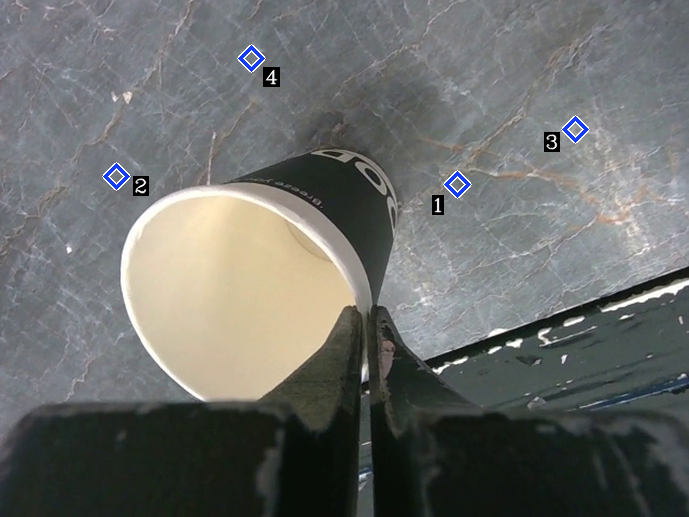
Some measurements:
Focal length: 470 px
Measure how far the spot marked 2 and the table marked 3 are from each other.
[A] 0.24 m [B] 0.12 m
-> A
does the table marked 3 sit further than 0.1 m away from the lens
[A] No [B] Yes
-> B
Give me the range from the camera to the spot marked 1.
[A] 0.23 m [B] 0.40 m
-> A
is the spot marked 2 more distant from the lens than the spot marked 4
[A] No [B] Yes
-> B
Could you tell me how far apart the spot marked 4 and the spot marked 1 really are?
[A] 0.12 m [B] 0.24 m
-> A
